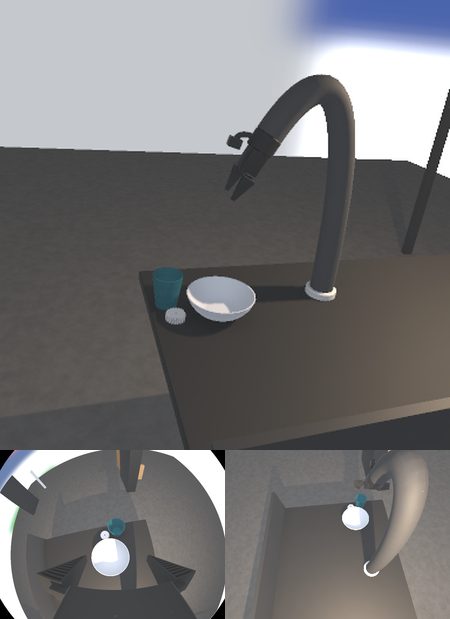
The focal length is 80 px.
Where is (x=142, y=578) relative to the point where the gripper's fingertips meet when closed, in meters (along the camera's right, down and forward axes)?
(0.158, 0.204, 0.261)

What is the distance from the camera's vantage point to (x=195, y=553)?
95.8 cm

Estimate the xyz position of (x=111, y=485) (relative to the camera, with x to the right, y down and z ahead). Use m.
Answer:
(-0.010, -1.014, 1.457)

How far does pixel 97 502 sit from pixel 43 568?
4.226 feet

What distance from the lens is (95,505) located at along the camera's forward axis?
4.418 ft

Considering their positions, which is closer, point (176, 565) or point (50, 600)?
point (176, 565)

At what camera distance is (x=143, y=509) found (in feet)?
4.136

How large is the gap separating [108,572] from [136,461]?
4.188 feet

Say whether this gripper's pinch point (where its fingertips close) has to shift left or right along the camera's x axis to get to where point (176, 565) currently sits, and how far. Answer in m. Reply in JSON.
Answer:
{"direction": "right", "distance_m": 0.064}

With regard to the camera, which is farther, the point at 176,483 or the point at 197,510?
the point at 176,483

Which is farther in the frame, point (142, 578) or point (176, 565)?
point (142, 578)

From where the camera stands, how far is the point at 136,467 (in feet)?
2.775

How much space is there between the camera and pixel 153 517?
1.212 meters

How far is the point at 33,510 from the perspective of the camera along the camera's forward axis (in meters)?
1.468

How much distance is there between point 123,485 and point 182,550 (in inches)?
66.07

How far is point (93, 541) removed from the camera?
445mm

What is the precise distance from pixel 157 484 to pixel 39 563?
2.305 meters

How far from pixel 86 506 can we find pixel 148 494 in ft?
3.982

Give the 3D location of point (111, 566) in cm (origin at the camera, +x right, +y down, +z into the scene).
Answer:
(-0.6, 16.6, 39.6)

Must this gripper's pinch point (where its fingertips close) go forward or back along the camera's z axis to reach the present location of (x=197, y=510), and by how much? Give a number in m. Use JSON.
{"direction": "forward", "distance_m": 1.074}

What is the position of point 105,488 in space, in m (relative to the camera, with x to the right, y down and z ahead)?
(-0.136, -0.926, 1.443)

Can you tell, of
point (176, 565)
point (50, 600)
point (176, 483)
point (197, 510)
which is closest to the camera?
point (176, 565)

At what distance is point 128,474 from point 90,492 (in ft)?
2.753

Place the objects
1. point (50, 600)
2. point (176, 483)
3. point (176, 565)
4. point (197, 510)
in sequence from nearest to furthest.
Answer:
point (176, 565) → point (50, 600) → point (197, 510) → point (176, 483)

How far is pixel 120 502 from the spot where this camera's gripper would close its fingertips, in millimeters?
1359

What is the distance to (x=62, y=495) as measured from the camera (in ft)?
5.021

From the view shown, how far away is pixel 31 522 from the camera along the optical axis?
1466mm
